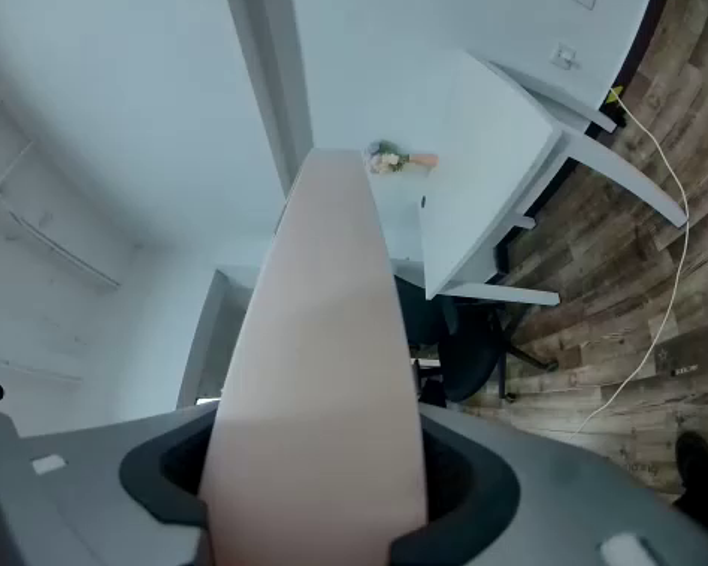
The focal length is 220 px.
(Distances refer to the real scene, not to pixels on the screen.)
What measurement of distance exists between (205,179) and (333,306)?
4.278ft

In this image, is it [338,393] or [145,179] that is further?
[145,179]

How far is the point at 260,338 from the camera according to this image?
8.9cm

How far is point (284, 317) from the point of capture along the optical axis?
97mm

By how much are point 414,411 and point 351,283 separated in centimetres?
6.5

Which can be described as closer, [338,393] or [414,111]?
[338,393]

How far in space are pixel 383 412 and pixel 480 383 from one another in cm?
121.0

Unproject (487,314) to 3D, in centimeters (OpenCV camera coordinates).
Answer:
(75.0, 16.7, 118.6)

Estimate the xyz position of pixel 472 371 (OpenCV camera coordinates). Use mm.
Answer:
(622, 443, 1068)

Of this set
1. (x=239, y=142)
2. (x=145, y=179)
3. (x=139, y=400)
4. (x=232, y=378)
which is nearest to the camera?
(x=232, y=378)

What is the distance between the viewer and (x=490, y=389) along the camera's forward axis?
4.813 feet

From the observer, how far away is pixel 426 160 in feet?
3.191

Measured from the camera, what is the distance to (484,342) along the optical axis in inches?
41.06

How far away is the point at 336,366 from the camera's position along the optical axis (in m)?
0.087

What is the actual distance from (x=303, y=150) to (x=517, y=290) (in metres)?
1.261

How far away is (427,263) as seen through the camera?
3.537 feet

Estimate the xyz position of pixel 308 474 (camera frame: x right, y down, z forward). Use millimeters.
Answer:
(-13, 61, 57)

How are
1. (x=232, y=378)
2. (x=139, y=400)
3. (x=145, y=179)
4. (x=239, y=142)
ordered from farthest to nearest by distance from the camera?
(x=139, y=400)
(x=145, y=179)
(x=239, y=142)
(x=232, y=378)

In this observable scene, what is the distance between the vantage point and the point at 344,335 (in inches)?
3.79

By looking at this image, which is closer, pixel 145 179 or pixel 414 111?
pixel 414 111

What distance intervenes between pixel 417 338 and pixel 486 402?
29.02 inches

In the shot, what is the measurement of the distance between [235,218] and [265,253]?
1.081 feet

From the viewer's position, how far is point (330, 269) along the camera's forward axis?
117 millimetres
